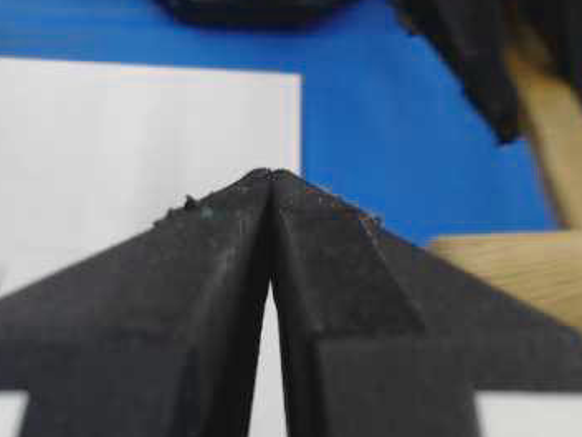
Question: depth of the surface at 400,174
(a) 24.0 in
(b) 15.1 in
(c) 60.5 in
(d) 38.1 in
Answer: a

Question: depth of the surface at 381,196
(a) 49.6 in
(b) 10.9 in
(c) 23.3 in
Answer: c

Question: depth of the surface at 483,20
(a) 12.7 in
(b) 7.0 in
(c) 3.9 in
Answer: a

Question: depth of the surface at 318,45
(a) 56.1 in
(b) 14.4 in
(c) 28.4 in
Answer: c

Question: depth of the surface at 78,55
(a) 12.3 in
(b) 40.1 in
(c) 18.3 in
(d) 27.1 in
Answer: d

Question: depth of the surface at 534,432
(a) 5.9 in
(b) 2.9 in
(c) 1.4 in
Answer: b

